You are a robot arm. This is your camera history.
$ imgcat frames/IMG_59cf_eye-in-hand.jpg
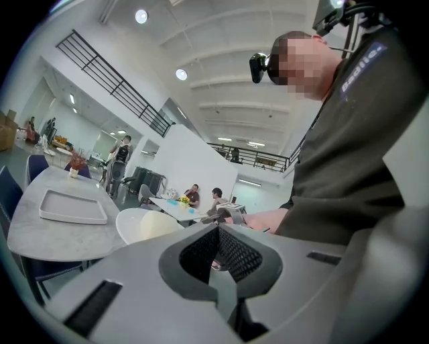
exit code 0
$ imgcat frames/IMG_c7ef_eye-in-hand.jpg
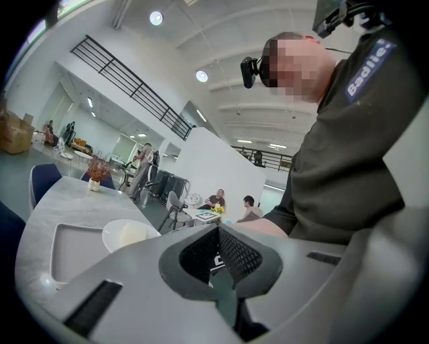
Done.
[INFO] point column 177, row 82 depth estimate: 3.5 m.
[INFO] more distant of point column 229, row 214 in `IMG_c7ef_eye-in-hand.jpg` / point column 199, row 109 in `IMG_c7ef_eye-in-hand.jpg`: Point column 199, row 109 in `IMG_c7ef_eye-in-hand.jpg`.
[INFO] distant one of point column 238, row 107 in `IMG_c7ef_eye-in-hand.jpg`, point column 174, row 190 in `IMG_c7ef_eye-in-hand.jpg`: Point column 238, row 107 in `IMG_c7ef_eye-in-hand.jpg`.
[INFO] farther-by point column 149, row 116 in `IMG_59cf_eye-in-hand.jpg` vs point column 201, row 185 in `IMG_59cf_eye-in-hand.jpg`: 0.5 m.
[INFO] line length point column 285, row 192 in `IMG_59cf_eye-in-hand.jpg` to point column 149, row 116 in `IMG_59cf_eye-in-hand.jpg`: 7.2 m.
